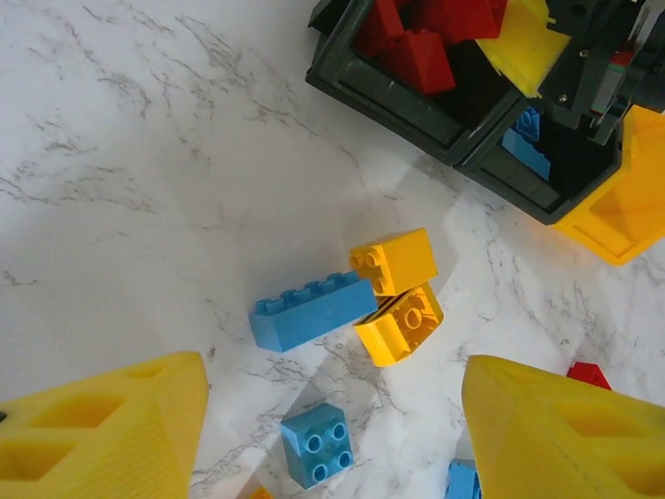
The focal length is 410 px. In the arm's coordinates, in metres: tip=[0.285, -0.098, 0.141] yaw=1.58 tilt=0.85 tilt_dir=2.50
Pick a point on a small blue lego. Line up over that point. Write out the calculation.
Small blue lego: pixel (317, 445)
Where the gripper would land: (188, 332)
Offset right in the picture ≈ 0.063 m
Offset up in the picture ≈ -0.059 m
Picture right, in the arm's axes = (cos(yaw), sin(yaw)) = (cos(1.58), sin(1.58)) = (-0.009, 1.000)
Picture up, in the arm's axes = (-sin(yaw), cos(yaw)) = (-1.000, -0.009)
Move = offset right × picture right + offset up × picture up = 0.063 × (-0.009, 1.000) + (-0.059) × (-1.000, -0.009) = (0.058, 0.064) m
Target = tip + move = (0.285, -0.098) + (0.058, 0.064) = (0.343, -0.034) m
Distance to move = √(0.058² + 0.064²) = 0.086 m
Lined up already (within 0.02 m)? 0.086 ≥ 0.02, so no
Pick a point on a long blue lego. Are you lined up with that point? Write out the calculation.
Long blue lego: pixel (312, 312)
Where the gripper would land: (188, 332)
Offset right in the picture ≈ 0.053 m
Offset up in the picture ≈ 0.011 m
Picture right, in the arm's axes = (cos(yaw), sin(yaw)) = (cos(1.58), sin(1.58)) = (-0.009, 1.000)
Picture up, in the arm's axes = (-sin(yaw), cos(yaw)) = (-1.000, -0.009)
Move = offset right × picture right + offset up × picture up = 0.053 × (-0.009, 1.000) + 0.011 × (-1.000, -0.009) = (-0.011, 0.053) m
Target = tip + move = (0.285, -0.098) + (-0.011, 0.053) = (0.274, -0.045) m
Distance to move = √((-0.011)² + 0.053²) = 0.054 m
Lined up (within 0.02 m)? 0.054 ≥ 0.02, so no
